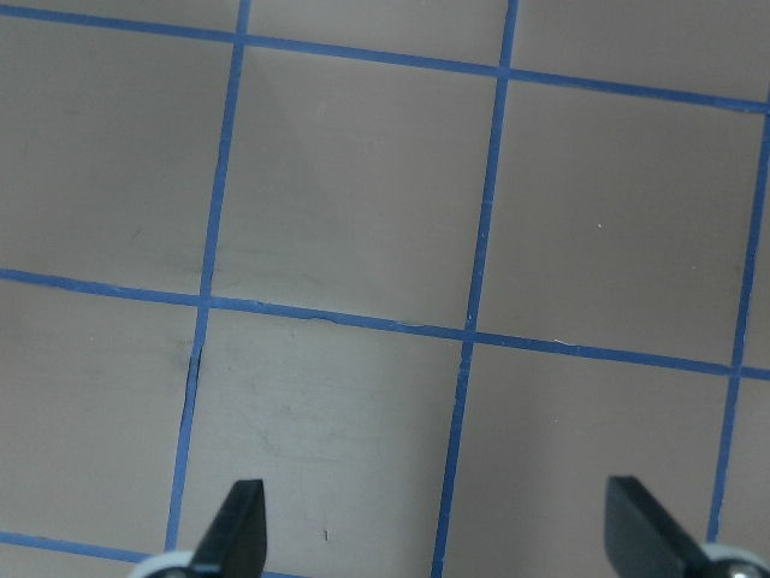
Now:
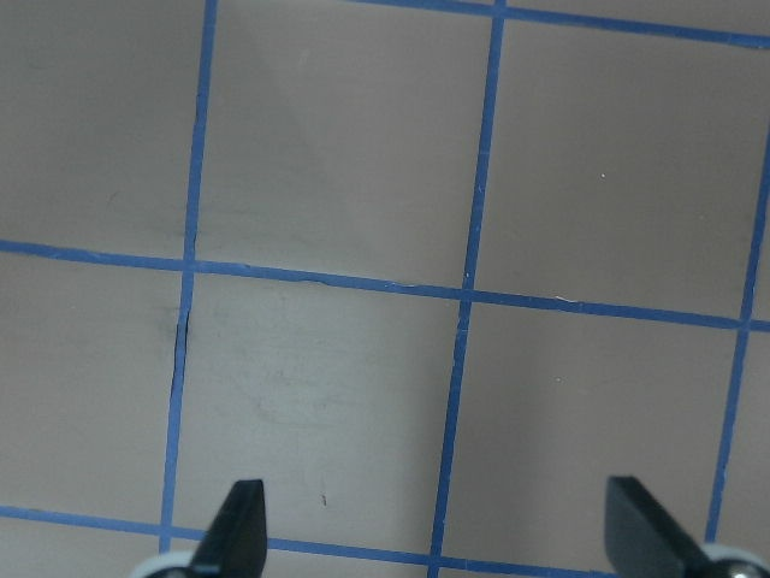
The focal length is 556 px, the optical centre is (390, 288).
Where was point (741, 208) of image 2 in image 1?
[731, 260]
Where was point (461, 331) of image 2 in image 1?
[463, 371]
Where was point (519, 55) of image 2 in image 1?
[521, 113]
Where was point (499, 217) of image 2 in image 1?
[501, 262]
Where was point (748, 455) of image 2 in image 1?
[742, 500]
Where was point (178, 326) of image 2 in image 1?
[191, 360]
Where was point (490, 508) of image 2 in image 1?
[488, 547]
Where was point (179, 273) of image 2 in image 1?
[195, 308]
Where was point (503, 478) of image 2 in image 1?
[502, 517]
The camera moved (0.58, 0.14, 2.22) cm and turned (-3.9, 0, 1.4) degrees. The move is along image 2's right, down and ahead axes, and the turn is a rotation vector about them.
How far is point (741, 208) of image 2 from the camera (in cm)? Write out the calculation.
Match in image 1: (731, 260)
Lens distortion: small
With the camera's turn undone = (731, 260) rotated by (3.9, 0, -1.4) degrees = (732, 213)
Shift in x = 732 - 741 = -9 px, too small to triangulate
Depth by eye ≈ 47.3 cm
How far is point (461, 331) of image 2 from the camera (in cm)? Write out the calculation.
Match in image 1: (463, 371)
Lens distortion: small
With the camera's turn undone = (463, 371) rotated by (3.9, 0, -1.4) degrees = (464, 331)
Shift in x = 464 - 461 = 3 px, too small to triangulate
Depth by eye ≈ 48.1 cm
